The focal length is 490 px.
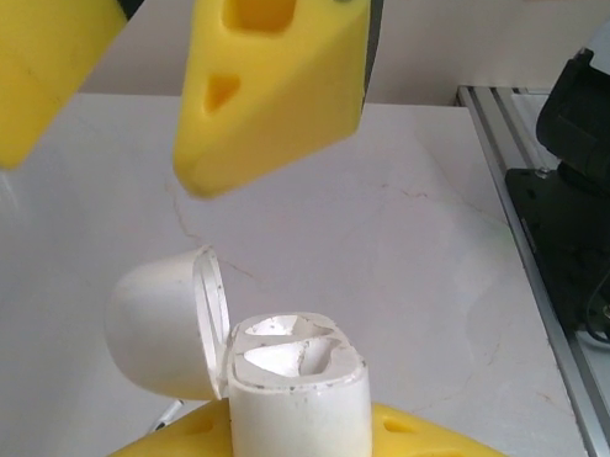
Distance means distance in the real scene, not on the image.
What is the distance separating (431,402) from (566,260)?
174mm

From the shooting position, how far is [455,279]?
38.9cm

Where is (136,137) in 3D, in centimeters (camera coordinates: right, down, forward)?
(-19.5, -10.5, 56.0)

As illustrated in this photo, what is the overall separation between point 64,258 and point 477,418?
34.3 cm

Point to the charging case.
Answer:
[298,451]

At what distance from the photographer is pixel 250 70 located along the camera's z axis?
0.070m

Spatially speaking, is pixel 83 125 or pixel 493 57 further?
pixel 493 57

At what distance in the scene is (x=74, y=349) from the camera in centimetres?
33.3

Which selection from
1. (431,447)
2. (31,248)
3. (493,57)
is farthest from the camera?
(493,57)

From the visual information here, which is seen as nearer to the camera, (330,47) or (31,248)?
(330,47)

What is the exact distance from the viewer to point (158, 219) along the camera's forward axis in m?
0.445

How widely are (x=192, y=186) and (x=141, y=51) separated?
2.180 ft

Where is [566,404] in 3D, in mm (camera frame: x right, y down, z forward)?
(166, 112, 304)

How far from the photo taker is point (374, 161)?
51.9 centimetres

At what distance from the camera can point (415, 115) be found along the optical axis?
1.966ft

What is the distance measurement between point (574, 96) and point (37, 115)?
0.348 m

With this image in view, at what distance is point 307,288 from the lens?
0.379 m

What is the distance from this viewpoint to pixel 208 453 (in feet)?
0.219
